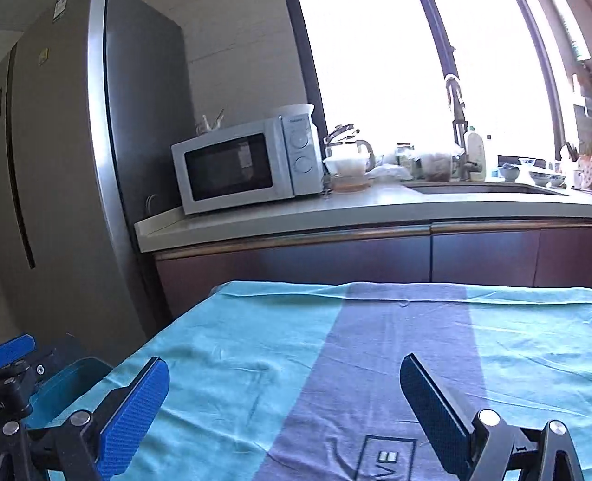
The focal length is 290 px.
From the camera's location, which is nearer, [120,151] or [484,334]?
[484,334]

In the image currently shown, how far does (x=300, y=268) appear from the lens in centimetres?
67.1

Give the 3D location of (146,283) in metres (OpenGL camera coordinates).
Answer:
(-0.432, -0.115, -0.738)

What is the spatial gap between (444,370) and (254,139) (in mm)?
756

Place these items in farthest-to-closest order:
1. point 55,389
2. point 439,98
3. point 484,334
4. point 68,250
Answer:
point 439,98 → point 68,250 → point 55,389 → point 484,334

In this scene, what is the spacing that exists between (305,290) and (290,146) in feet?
1.70

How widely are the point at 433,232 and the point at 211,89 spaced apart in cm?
107.3

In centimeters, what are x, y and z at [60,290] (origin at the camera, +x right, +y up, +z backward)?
(-78.8, -13.5, -70.4)

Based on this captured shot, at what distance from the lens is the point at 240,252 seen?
2.233 feet

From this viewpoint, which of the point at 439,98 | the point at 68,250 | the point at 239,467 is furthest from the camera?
the point at 439,98

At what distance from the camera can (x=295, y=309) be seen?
37.7cm

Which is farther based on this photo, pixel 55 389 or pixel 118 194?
pixel 118 194

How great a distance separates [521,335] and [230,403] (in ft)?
1.05

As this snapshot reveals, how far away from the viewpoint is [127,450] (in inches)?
2.36

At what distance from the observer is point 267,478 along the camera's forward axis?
0.472 feet

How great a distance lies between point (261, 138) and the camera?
0.79m

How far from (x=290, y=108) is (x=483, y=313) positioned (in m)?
0.83

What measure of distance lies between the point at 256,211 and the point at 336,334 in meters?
0.51

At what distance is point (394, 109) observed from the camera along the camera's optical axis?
1.16 meters

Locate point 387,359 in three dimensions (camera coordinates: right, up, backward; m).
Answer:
(0.092, -0.115, -0.255)

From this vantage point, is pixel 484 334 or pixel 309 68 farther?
pixel 309 68

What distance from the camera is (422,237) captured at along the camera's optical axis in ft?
2.00

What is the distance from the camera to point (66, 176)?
59.2 cm
